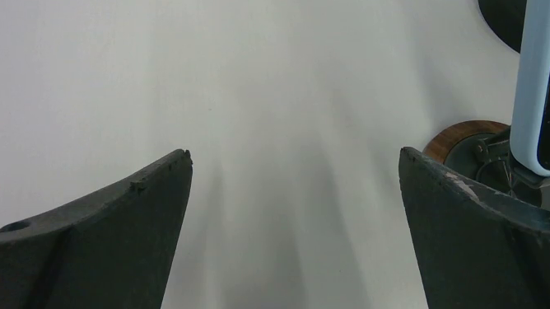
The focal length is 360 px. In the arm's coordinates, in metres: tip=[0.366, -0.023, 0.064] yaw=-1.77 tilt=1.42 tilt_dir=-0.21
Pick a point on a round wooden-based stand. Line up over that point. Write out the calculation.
Round wooden-based stand: at (457, 148)
Where the gripper would land: (293, 196)
Error right in the picture ≈ 0.095 m
Error up in the picture ≈ 0.025 m
Picture right, in the arm's axes = (cos(yaw), sin(yaw)) = (cos(-1.77), sin(-1.77)) = (-0.198, -0.980)
Picture up, in the arm's axes = (-sin(yaw), cos(yaw)) = (0.980, -0.198)
Move = error right · picture right + error up · picture up = 0.095 · (-0.198, -0.980) + 0.025 · (0.980, -0.198) = (0.006, -0.098) m
Goal = tip + move = (0.366, -0.023) + (0.006, -0.098) = (0.372, -0.121) m
Distance to move = √(0.006² + (-0.098)²) = 0.098 m
Lined up before moving (within 0.02 m)? 0.098 ≥ 0.02, so no
